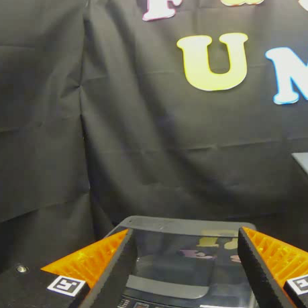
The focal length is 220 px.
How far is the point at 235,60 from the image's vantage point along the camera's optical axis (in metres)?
0.860

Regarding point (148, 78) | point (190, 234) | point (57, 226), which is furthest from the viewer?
point (148, 78)

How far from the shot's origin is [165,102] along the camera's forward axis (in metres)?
0.948

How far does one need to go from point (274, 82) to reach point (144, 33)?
2.214 ft

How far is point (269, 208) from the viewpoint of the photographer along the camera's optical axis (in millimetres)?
881

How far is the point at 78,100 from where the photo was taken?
3.141ft

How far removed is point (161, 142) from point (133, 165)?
0.173 metres

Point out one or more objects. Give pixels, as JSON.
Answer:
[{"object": "small grey top-loading washing machine", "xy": [185, 286]}]

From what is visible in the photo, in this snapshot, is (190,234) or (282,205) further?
(282,205)

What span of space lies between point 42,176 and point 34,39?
0.665m

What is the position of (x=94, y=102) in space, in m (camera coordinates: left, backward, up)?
(0.280, -0.957, 0.264)

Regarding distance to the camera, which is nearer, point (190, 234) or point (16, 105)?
point (190, 234)

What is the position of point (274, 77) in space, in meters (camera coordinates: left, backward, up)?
(-0.524, -0.815, 0.391)

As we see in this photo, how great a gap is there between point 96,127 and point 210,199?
631 millimetres

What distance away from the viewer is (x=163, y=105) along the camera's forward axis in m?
0.950

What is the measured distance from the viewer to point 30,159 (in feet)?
2.522

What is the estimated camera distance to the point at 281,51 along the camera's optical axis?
77.1 centimetres

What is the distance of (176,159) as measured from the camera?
966 millimetres
